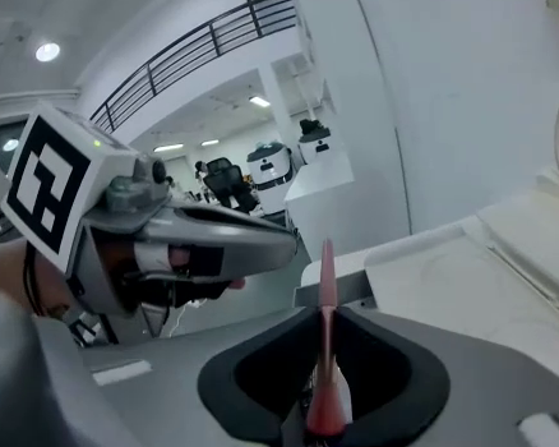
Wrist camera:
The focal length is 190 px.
Q1. Of the spot at pixel <282, 291> and the spot at pixel <493, 239>, which sits deeper in the scene? Answer in a sentence.
A1. That would be the spot at pixel <282, 291>.

Q2. How far does the camera sit from the spot at pixel <377, 136> in cm? Tell me briefly.
A2. About 74.6 centimeters from the camera.

Q3. In this image, is the spot at pixel <456, 207> over 20 centimeters away from the camera?
A3. yep

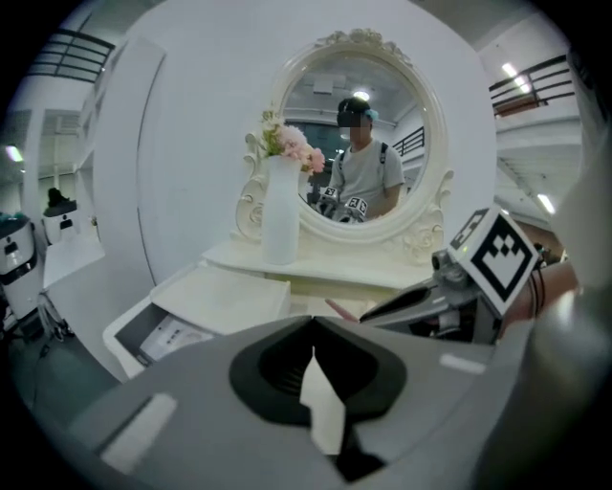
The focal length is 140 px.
Q4. Of the tall white vase at <279, 206> and the spot at pixel <225, 158>, which sits deeper in the scene? Answer in a sentence.
A4. That would be the spot at pixel <225, 158>.

Q5. How far does the camera sit from the spot at pixel <283, 185> in cm? Tell me briefly.
A5. About 29.6 centimeters from the camera.

Q6. In this image, is the spot at pixel <203, 321> over 10 centimeters away from the camera?
A6. yep

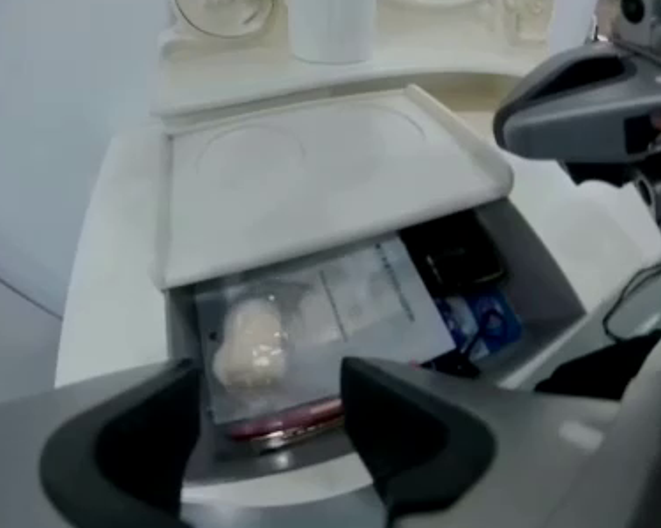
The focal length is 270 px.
Q7. Of the spot at pixel <34, 308> and the shallow white tray at <313, 177>, which sits deeper in the scene? Answer in a sentence.
A7. That would be the spot at pixel <34, 308>.

Q8. How far does the camera sit from the dark case at <460, 255> in cm? Tell me briefly.
A8. About 20.2 centimeters from the camera.

Q9. In this image, is the pink-rimmed round case at <287, 424> over 30 centimeters away from the camera?
A9. nope

